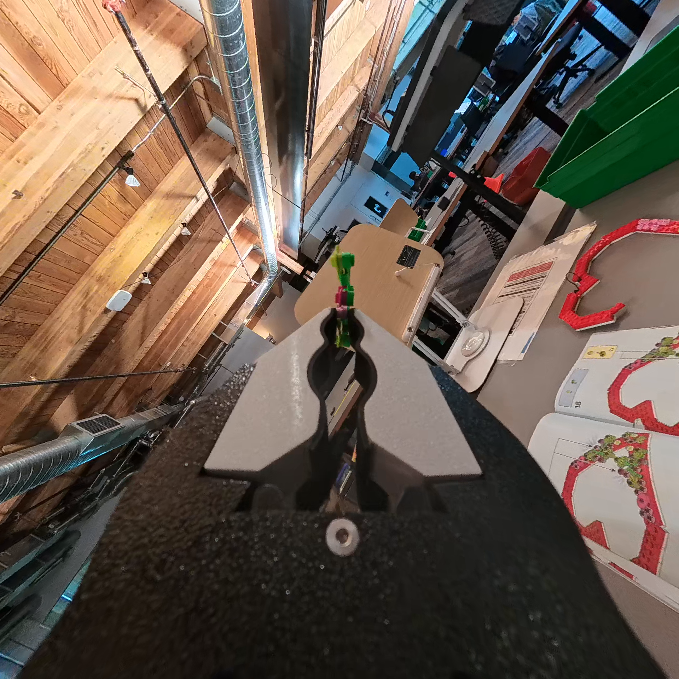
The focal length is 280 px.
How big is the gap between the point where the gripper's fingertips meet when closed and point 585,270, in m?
0.508

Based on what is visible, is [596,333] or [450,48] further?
[450,48]

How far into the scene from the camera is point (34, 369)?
289.9 cm

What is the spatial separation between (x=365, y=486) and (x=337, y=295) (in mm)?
469

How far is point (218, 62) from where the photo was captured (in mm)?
2123

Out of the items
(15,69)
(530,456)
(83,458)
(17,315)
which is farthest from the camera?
(83,458)

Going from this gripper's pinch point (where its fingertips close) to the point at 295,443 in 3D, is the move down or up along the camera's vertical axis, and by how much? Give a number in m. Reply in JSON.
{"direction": "down", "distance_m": 0.041}

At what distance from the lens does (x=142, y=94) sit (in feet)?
6.821

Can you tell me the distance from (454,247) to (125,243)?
13.927ft

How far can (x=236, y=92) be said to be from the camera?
2336 mm

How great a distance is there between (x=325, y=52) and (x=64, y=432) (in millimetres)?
6623

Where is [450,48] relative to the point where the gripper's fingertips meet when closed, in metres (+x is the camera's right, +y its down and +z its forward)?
(0.192, -0.491, 0.343)

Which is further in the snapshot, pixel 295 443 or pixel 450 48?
pixel 450 48

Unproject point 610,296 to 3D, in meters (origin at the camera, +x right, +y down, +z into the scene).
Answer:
(0.376, -0.059, 0.396)

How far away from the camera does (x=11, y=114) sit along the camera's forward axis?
5.943 ft

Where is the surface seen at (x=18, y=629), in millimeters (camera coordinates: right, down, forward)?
(-5630, 5084, 4997)

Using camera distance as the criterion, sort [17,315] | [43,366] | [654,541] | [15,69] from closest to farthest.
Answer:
[654,541]
[15,69]
[17,315]
[43,366]

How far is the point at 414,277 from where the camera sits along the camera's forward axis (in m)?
0.627

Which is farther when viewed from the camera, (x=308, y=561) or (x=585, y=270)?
(x=585, y=270)

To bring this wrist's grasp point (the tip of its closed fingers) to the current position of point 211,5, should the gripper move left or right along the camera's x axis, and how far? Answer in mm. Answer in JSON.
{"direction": "left", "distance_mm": 786}

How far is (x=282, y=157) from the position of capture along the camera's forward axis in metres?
3.793

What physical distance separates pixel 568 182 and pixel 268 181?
4.483 metres

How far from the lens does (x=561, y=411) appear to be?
0.359 metres

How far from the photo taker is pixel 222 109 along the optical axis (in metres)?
3.209

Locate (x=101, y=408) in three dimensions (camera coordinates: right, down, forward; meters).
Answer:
(-3.762, 1.099, 4.506)

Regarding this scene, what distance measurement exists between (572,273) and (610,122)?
379 millimetres
